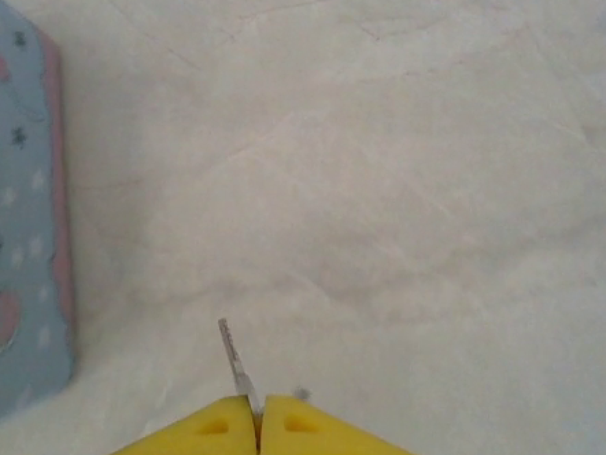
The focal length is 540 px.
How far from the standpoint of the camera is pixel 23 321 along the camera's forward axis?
0.137 m

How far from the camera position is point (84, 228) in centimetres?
17.4

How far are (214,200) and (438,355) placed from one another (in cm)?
8.4

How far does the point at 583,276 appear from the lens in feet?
0.551

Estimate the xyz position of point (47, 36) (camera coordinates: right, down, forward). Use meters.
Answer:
(-0.083, -0.063, 0.167)

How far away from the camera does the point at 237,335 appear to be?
17.1 cm

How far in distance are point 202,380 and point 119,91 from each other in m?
0.099

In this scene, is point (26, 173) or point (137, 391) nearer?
point (26, 173)

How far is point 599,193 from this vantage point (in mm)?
169

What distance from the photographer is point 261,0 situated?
17.5 centimetres

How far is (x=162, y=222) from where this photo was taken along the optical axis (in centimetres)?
17.3

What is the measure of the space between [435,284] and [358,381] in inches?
1.50

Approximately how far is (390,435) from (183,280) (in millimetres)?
80

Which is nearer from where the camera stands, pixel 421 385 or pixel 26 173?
pixel 26 173

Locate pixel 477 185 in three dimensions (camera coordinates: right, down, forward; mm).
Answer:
(53, -13, 170)

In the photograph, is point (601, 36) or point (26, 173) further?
point (601, 36)

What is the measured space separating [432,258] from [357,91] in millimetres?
57

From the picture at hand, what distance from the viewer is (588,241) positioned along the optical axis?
16.8 cm

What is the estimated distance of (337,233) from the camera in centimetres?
17.1

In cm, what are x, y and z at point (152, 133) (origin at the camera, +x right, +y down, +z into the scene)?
(-5.0, -3.1, 17.4)

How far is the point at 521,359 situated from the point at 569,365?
1.4 cm
